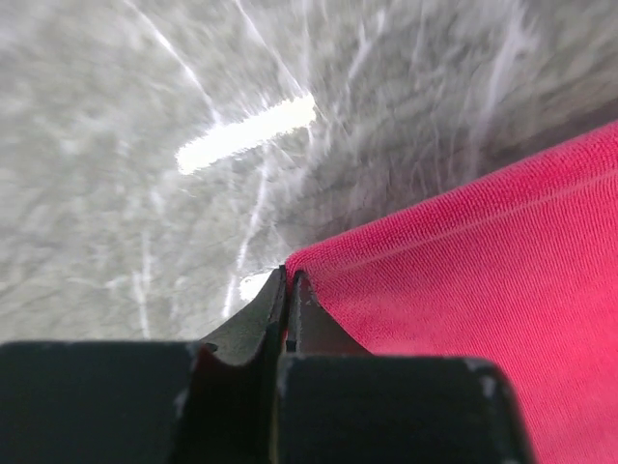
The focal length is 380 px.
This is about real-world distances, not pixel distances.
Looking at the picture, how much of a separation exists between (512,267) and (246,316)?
0.396 feet

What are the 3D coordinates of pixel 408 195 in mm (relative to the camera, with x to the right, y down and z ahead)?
(44, -17, 165)

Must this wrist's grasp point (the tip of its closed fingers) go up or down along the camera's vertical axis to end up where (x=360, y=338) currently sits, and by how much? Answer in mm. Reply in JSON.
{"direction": "down", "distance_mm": 31}

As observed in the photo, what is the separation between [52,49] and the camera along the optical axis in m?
0.159

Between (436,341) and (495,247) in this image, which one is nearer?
(495,247)

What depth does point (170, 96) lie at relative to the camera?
161 millimetres

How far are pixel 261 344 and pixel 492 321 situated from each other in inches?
5.26

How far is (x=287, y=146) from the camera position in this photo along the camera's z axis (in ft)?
0.535

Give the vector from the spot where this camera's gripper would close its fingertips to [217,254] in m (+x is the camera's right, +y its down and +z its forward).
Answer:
(-0.038, -0.008, 0.033)

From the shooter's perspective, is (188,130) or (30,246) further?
(30,246)

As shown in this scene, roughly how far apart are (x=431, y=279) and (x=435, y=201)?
3.8 centimetres

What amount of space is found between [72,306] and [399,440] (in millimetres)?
218

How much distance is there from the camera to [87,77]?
16.2 centimetres

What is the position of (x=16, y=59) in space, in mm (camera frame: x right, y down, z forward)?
(-126, -76, 162)

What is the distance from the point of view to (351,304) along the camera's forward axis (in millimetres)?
167

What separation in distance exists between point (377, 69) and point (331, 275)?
0.279 ft

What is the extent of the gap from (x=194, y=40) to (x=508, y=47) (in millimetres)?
124

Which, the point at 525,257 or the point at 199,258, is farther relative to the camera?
the point at 199,258

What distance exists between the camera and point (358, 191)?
16.6 cm

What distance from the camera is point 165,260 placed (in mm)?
186

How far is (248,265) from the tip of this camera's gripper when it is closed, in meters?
0.041

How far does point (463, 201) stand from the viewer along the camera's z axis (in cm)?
14.1

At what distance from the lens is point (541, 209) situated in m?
0.148

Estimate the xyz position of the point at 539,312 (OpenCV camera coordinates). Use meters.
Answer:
(0.104, 0.035, 0.169)

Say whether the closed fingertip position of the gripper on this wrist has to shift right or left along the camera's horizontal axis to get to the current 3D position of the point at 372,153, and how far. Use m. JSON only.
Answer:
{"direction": "right", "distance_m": 0.033}
